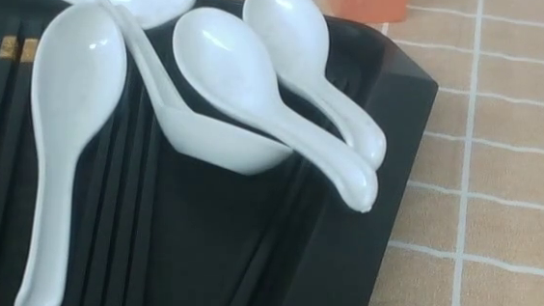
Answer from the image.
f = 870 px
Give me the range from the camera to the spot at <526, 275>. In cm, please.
35.2
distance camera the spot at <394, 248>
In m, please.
0.357
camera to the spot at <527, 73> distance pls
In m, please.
0.468
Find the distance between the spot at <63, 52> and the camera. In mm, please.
368
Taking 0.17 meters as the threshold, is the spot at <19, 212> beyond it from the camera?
Yes
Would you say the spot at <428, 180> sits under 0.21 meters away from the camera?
No
